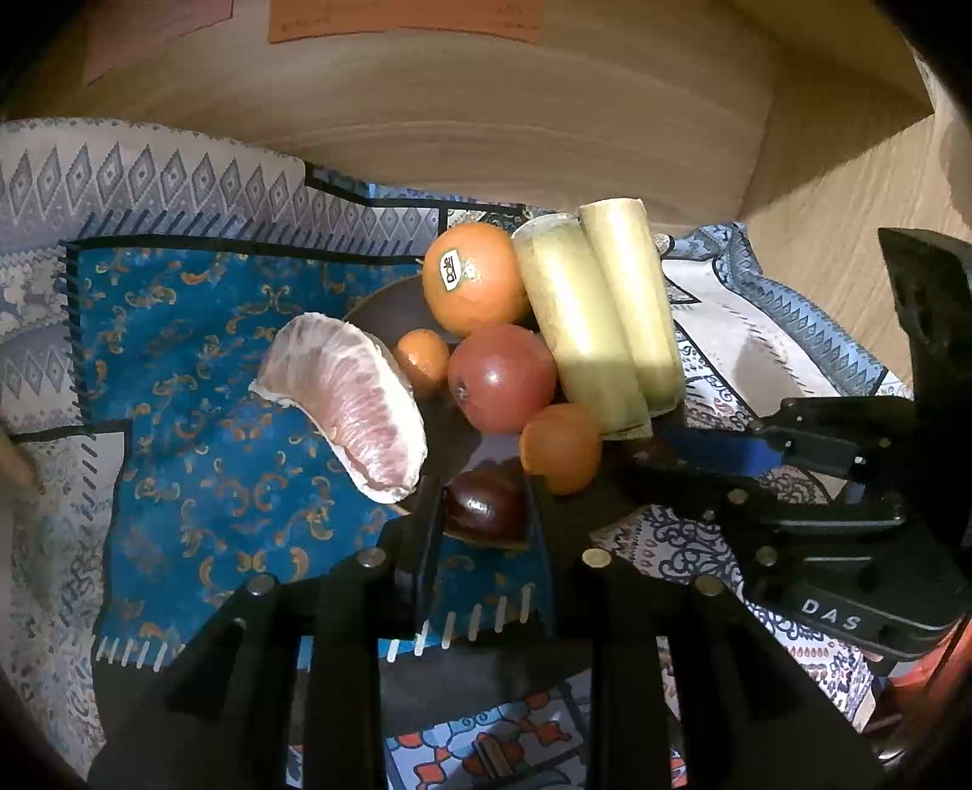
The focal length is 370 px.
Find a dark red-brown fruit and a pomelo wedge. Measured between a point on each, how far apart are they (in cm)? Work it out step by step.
Dark red-brown fruit: at (486, 508), depth ≈ 12.0 cm
Pomelo wedge: at (353, 401), depth ≈ 13.5 cm
Offset in the image plane ≈ 6.1 cm
Depth offset = 13.5 - 12.0 = 1.5 cm
Straight-line distance = √(offset in the image plane² + depth offset²) = √(6.1² + 1.5²) = 6.3 cm
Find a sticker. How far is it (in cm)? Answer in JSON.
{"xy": [451, 270], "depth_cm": 17.9}
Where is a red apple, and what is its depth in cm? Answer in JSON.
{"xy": [503, 377], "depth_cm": 15.2}
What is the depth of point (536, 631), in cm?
11.7
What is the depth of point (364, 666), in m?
0.047
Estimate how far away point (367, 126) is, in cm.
21.8
